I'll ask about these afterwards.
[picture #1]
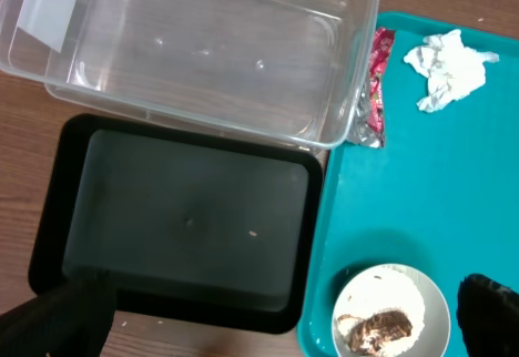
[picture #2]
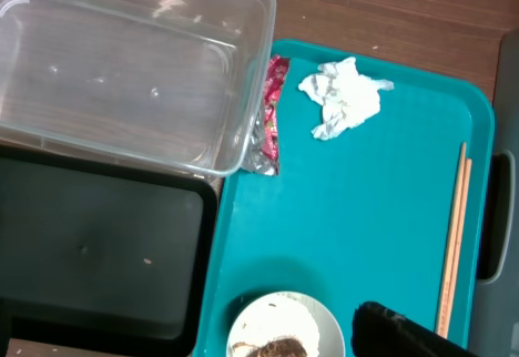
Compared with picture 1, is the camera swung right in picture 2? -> yes
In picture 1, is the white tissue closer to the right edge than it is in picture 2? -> yes
